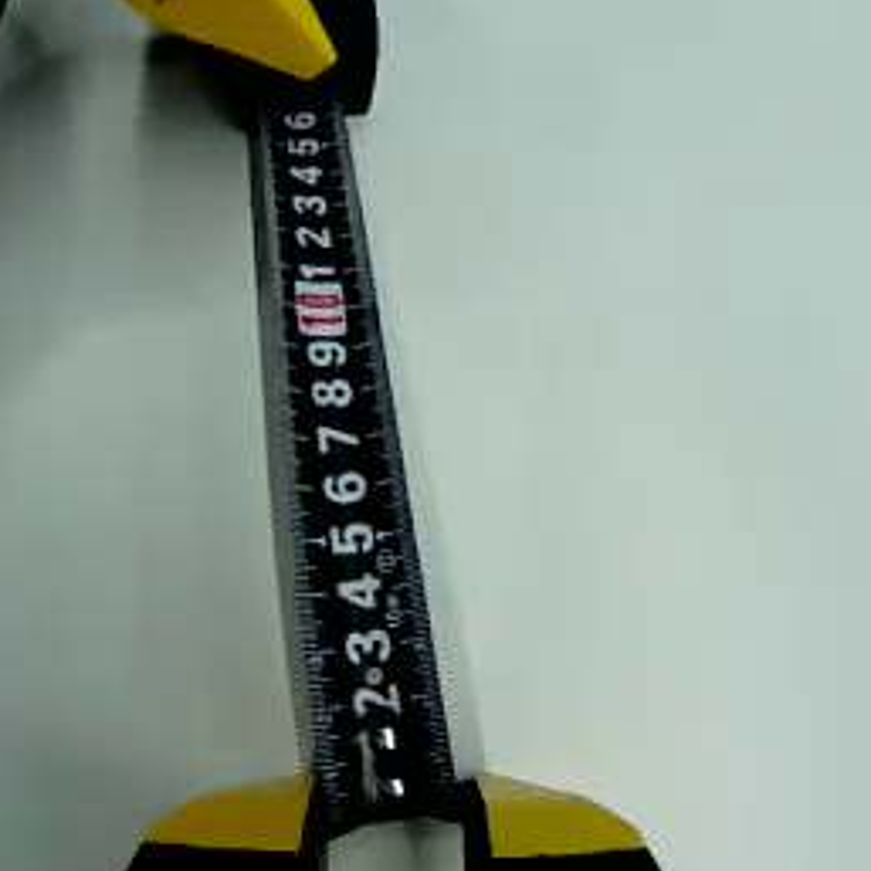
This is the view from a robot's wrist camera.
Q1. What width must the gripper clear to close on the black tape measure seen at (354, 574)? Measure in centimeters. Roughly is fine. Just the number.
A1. 2

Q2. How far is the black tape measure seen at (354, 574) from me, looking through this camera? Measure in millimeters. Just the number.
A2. 125

